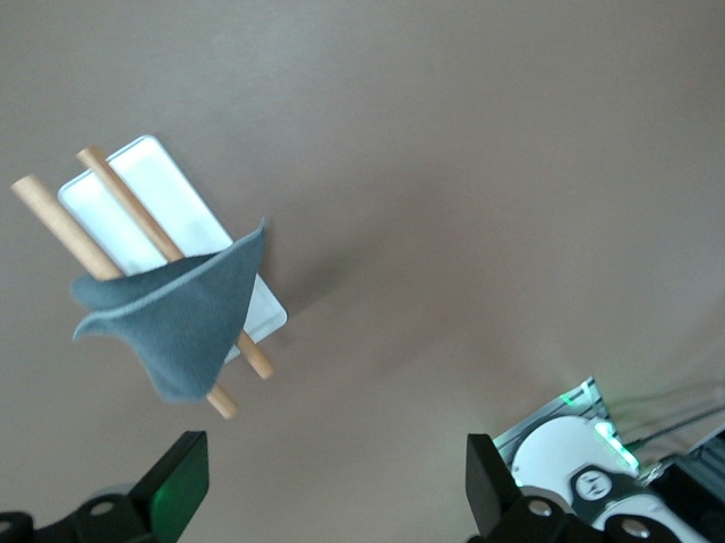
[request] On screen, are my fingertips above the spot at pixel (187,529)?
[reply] Yes
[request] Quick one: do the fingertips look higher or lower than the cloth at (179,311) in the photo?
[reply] Lower
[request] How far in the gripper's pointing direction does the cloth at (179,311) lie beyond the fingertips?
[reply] Approx. 187 mm
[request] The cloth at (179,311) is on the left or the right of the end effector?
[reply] Left
